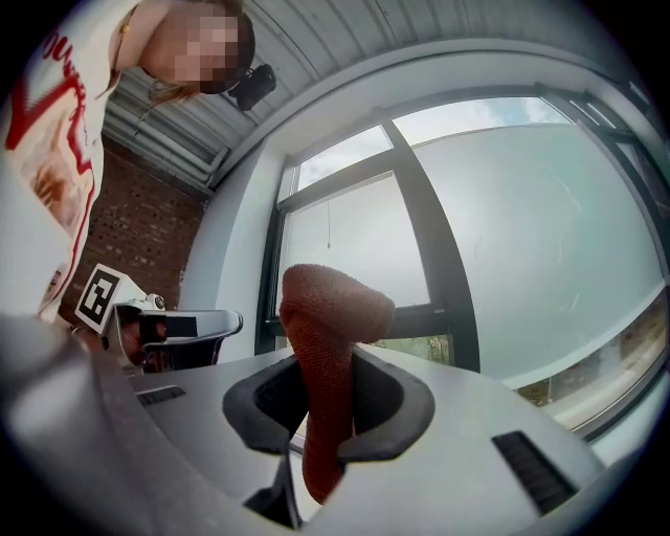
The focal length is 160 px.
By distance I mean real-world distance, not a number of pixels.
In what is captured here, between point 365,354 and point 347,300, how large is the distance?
0.034 m

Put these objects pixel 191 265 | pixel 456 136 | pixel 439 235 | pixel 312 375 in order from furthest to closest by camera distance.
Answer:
pixel 191 265 > pixel 456 136 > pixel 439 235 > pixel 312 375

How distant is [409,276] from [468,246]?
0.870ft

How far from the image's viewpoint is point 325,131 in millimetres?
1223

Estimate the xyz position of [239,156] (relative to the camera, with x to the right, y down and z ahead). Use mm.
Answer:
(-1031, -1205, 1419)

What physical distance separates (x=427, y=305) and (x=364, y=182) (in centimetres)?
75.5

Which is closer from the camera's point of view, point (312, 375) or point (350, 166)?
point (312, 375)

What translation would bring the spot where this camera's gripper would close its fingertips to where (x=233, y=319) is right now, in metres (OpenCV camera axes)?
(-0.097, 0.006, 0.041)

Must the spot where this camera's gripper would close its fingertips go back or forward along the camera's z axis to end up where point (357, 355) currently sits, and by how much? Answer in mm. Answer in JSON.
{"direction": "back", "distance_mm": 25}

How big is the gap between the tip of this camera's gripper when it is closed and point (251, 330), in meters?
0.863

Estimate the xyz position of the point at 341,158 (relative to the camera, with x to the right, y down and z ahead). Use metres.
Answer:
(0.079, -0.843, 1.124)

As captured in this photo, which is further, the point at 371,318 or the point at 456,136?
the point at 456,136

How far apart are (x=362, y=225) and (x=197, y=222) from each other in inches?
74.80

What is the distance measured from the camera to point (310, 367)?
0.074m

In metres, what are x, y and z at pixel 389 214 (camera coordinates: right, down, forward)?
(0.291, -0.253, 0.748)

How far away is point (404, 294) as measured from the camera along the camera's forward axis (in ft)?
1.963

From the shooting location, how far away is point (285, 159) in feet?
4.523

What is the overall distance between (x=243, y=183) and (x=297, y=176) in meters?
0.528

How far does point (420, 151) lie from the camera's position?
0.754m

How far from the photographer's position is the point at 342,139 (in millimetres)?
1201

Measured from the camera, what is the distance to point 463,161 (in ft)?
1.966

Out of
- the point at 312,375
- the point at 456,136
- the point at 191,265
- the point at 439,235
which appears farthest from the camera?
the point at 191,265

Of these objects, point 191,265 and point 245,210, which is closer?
point 245,210

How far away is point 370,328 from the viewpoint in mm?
81

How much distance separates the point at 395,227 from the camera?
713 mm

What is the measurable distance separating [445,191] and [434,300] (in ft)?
1.713

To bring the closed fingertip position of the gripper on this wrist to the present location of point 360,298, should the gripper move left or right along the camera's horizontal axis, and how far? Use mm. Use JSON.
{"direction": "right", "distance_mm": 22}
